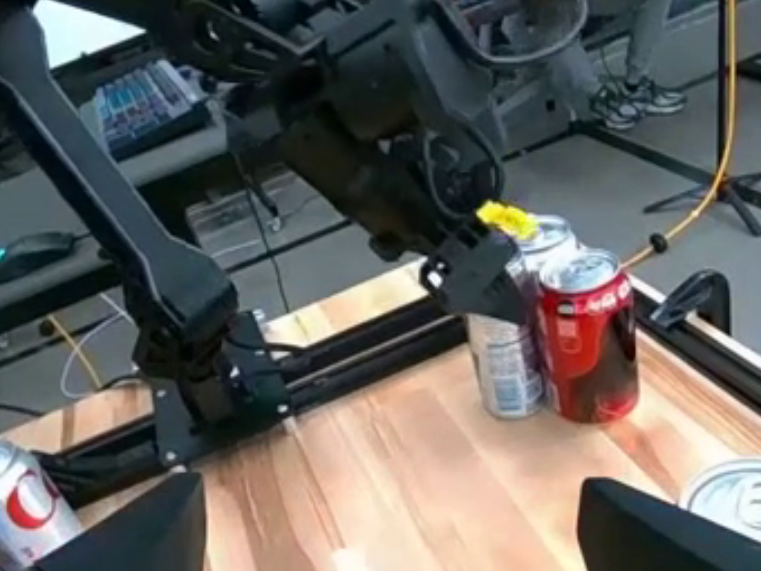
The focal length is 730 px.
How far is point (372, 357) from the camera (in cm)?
69.8
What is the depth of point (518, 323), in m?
0.525
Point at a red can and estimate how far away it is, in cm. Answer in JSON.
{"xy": [585, 287], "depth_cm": 48.9}
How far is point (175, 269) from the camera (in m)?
0.595
